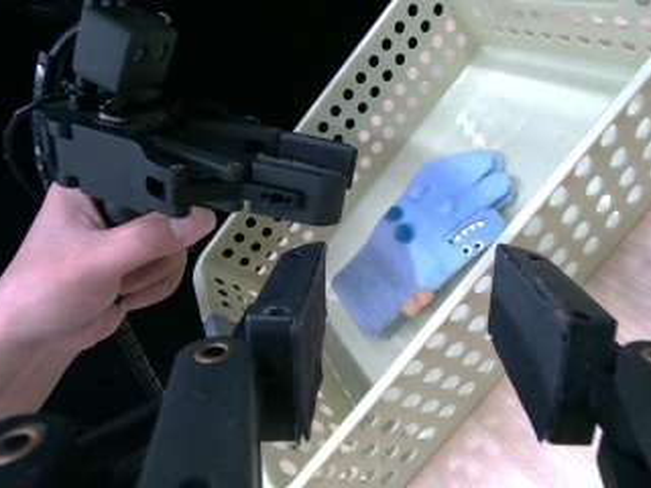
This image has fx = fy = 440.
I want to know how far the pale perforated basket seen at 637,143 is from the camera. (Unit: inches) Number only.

6.7

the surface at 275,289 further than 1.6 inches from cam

Yes

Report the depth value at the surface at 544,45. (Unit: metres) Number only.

0.282

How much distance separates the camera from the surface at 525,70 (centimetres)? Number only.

29.9

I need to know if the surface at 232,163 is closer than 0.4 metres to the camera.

Yes

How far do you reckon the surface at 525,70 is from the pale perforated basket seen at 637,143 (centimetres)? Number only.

15.4

